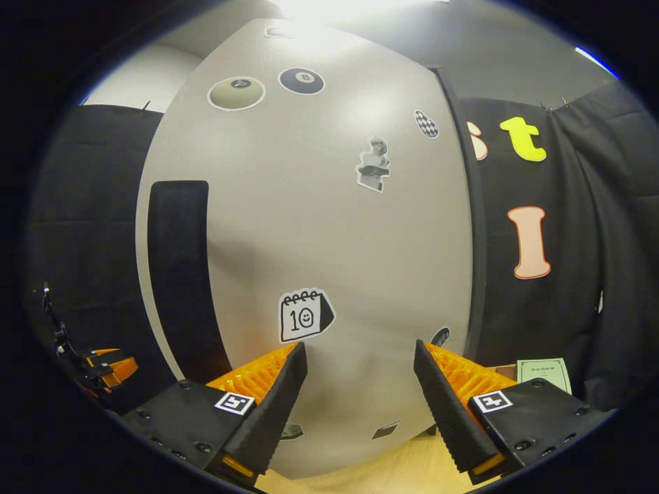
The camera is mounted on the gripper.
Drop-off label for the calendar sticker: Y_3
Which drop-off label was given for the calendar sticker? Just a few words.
Label Y_3
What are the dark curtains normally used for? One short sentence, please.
They are normally used to block light or screen off an area.
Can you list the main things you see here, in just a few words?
Pale panel, stickers, black curtains, cut-out letters, gripper fingers
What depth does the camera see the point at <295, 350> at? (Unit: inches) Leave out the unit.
5.1
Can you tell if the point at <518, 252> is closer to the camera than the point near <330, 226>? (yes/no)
No
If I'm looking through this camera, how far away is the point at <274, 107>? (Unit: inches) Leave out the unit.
5.2
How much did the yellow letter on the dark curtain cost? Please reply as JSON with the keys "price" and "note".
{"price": null, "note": "The photo doesn't show what the letter cost."}
